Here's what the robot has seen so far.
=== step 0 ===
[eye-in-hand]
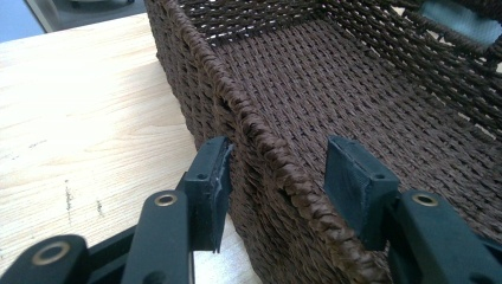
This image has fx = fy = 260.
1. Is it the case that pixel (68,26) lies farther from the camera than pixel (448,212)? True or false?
true
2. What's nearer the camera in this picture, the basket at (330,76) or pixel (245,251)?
pixel (245,251)
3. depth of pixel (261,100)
25.8 cm
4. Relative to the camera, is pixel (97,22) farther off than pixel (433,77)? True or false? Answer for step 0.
true
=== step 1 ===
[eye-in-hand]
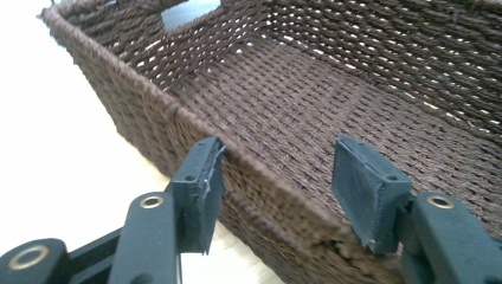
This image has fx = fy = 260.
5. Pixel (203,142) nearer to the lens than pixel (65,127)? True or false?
true
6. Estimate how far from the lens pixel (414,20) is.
25.7 cm
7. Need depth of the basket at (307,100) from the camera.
28.9 cm
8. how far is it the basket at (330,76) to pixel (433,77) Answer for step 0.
10.3 cm
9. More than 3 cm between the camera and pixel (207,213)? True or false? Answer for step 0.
true
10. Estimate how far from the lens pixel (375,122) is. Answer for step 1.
26.3 cm
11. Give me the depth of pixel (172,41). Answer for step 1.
27.7 cm
